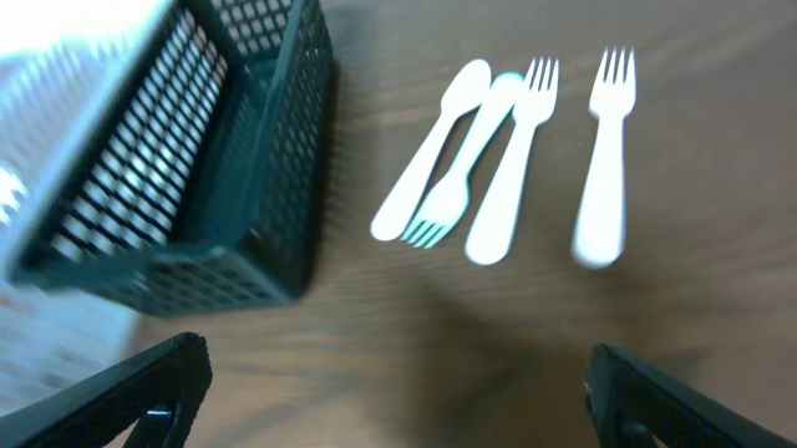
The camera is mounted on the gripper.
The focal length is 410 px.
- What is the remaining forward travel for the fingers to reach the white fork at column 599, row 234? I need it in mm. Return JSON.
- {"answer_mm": 120}
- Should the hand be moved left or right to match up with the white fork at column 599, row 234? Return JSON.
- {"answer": "right"}
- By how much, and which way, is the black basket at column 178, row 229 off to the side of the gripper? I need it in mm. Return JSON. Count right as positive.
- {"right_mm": -155}
